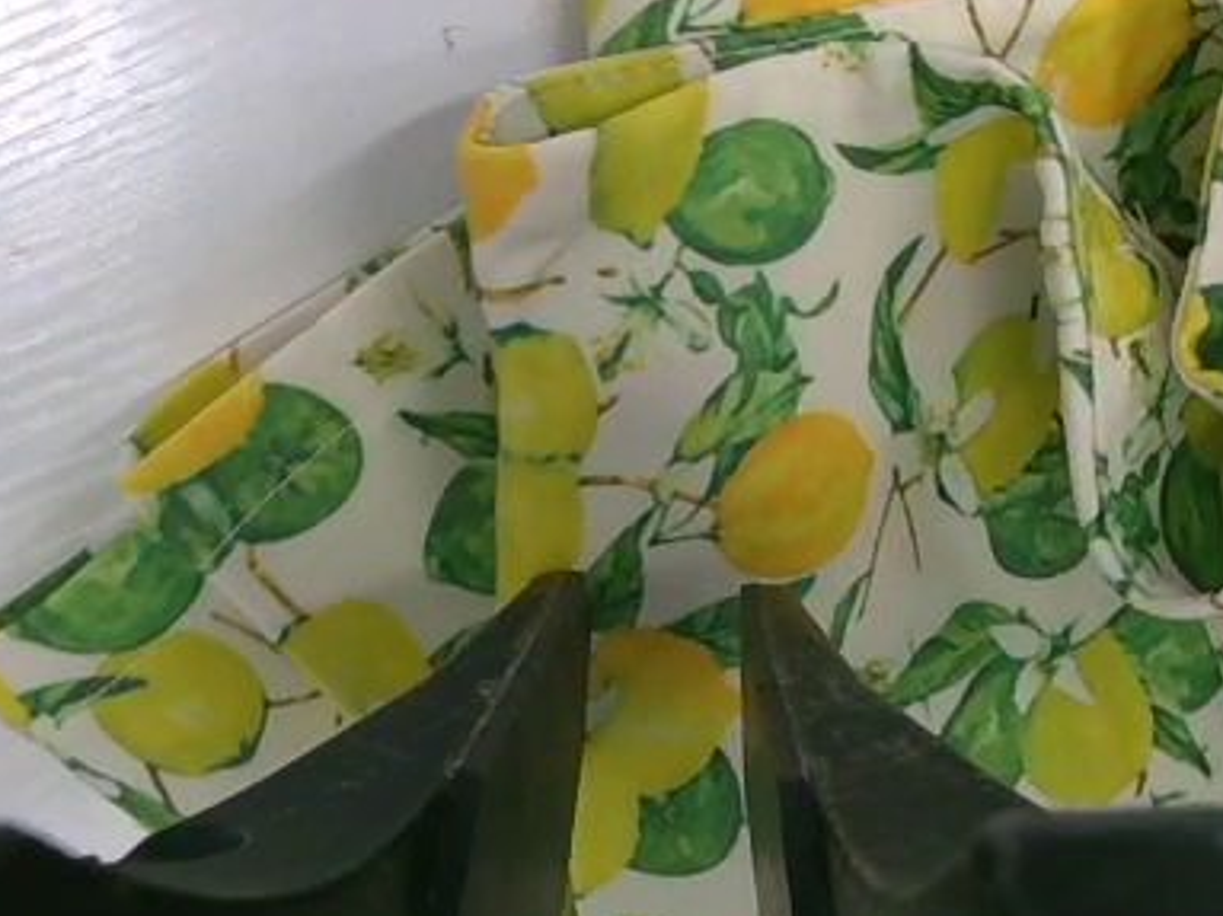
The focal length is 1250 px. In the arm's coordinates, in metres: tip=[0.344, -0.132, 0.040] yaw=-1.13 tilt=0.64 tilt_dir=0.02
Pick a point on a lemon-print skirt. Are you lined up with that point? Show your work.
Lemon-print skirt: pixel (953, 292)
Spot straight below the gripper: (649, 588)
Error right in the image ≈ 0.039 m
Error up in the image ≈ 0.034 m
Image right, in the arm's axes = (cos(yaw), sin(yaw)) = (cos(-1.13), sin(-1.13)) = (0.427, -0.904)
Image up, in the arm's axes = (-sin(yaw), cos(yaw)) = (0.904, 0.427)
Move = error right · image right + error up · image up = 0.039 · (0.427, -0.904) + 0.034 · (0.904, 0.427) = (0.047, -0.021) m
Goal = tip + move = (0.344, -0.132) + (0.047, -0.021) = (0.391, -0.153) m
Length of the move = √(0.047² + (-0.021)²) = 0.051 m
Lined up (within 0.02 m)? 0.051 ≥ 0.02, so no
